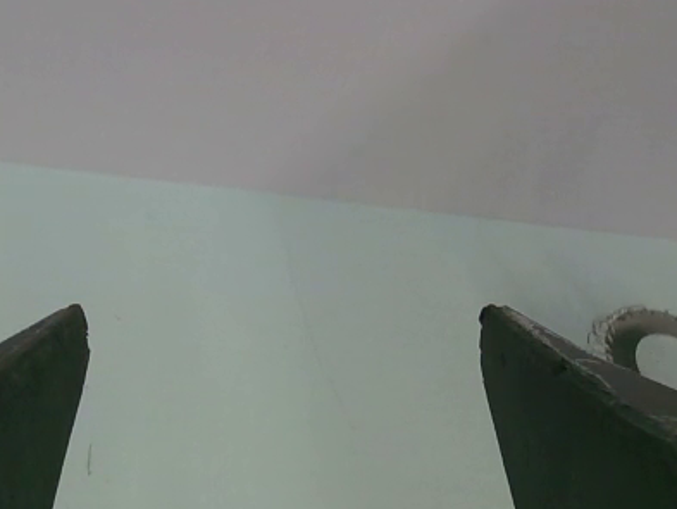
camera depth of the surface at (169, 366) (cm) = 55
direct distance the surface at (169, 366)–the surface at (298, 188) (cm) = 33
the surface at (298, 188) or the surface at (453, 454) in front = surface at (453, 454)
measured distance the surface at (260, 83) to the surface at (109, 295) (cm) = 28
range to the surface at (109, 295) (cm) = 60
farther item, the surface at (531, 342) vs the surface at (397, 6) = surface at (397, 6)
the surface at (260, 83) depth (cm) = 72
